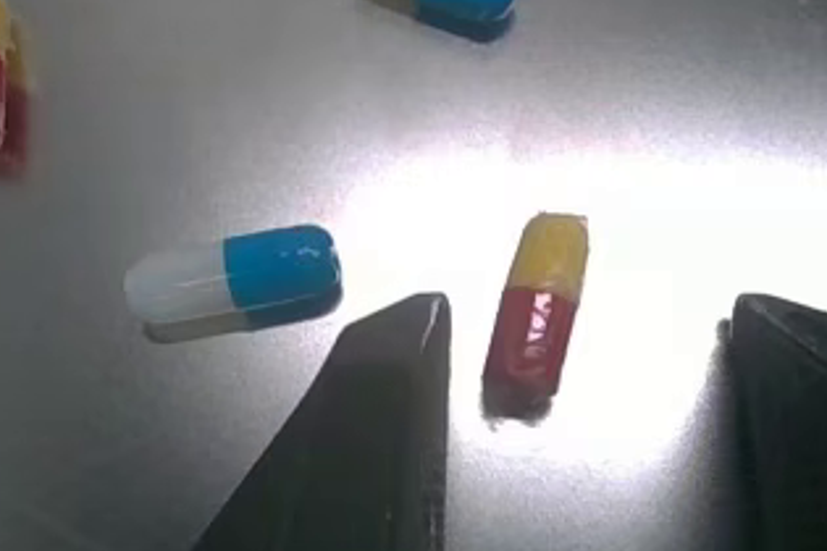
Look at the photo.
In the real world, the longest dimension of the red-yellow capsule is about 2.1 centimetres.
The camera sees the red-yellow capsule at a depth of 10.0 centimetres.
